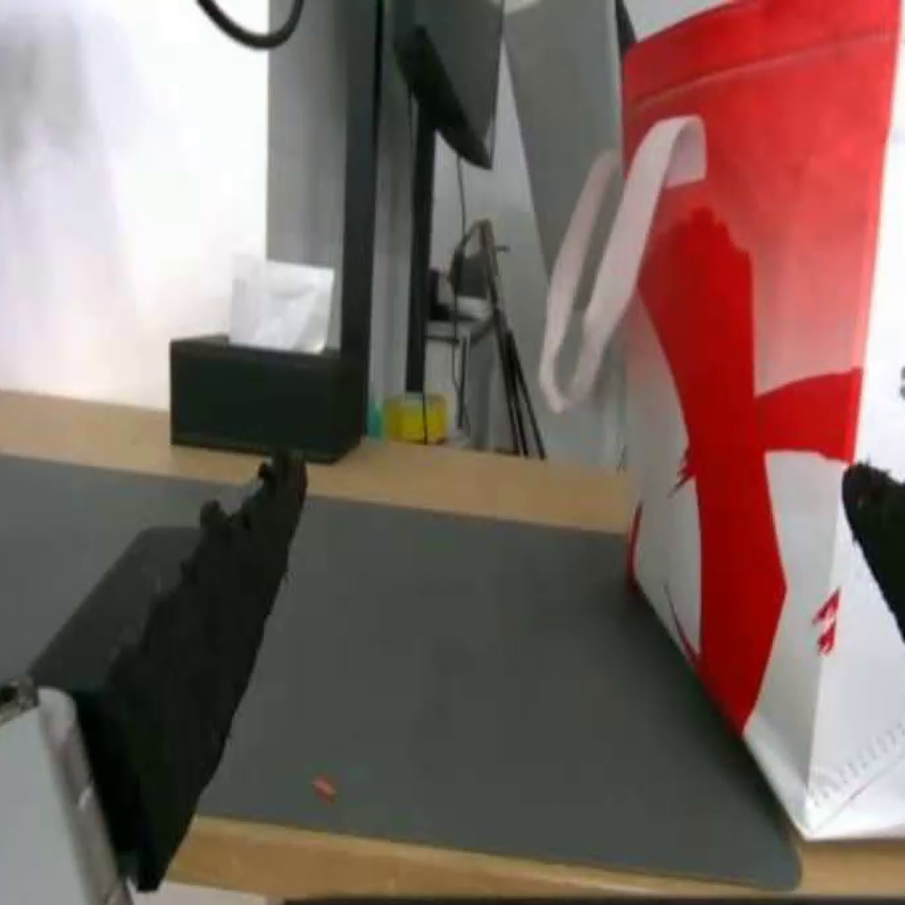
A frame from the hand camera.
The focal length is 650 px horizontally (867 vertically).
### The black tissue box length, in cm?
My estimate is 23 cm.

